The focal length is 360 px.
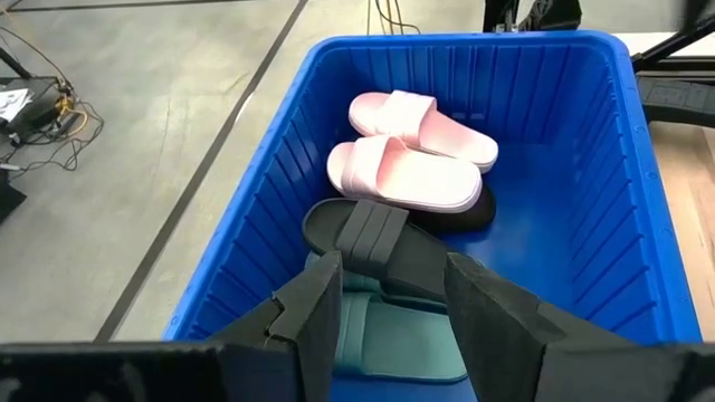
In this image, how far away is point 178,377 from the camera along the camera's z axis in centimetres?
3.6

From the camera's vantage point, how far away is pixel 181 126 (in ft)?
7.071

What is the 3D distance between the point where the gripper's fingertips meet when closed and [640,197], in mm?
349

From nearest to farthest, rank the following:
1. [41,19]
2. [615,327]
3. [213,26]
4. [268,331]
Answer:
[268,331]
[615,327]
[213,26]
[41,19]

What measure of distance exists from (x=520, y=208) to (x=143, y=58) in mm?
3028

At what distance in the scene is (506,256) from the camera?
0.528 metres

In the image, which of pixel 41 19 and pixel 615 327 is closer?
pixel 615 327

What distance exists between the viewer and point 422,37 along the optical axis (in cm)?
54.7

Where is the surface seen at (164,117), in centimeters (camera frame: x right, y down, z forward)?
(-121.5, -53.8, 223.2)

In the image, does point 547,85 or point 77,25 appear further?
point 77,25

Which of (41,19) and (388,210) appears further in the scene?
(41,19)

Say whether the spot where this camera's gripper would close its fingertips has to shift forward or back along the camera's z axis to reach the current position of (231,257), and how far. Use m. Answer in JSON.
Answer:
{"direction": "forward", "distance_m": 0.284}

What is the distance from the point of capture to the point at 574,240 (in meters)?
0.500

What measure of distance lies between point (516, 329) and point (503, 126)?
628mm

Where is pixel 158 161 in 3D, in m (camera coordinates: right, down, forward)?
(-1.134, -0.241, 2.016)

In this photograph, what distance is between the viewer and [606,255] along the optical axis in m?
0.391

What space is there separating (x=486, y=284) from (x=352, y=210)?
40.7cm

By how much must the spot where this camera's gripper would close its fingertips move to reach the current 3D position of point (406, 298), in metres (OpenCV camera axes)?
(0.052, 0.108, 0.379)

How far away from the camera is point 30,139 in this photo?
2.324 m

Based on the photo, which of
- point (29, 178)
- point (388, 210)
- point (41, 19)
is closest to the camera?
point (388, 210)

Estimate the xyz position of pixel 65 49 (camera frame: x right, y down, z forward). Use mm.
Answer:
(-2431, -1275, 2949)

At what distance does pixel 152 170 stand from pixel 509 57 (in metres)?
1.995

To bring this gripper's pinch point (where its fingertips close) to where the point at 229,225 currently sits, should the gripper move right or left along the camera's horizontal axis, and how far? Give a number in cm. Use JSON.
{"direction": "left", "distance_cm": 15.4}

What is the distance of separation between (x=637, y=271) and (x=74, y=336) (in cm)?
190.7

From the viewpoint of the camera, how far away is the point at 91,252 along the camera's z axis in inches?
67.99

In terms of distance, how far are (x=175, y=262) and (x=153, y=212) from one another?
36.4cm

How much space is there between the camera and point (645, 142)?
0.373 metres
